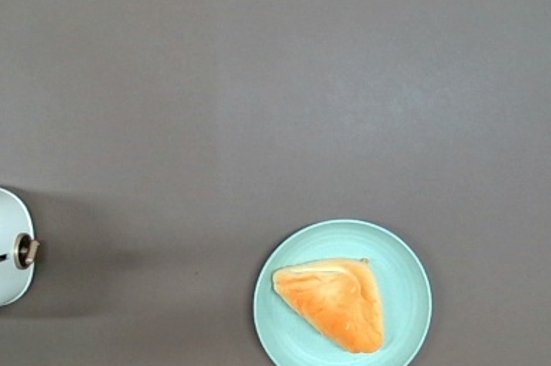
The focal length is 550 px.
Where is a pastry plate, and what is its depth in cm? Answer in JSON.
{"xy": [284, 338], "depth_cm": 62.3}
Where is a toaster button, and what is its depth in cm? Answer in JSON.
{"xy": [27, 251], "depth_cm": 58.1}
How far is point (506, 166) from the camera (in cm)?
62.0
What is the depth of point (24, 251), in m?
0.578
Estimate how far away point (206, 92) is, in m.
0.606
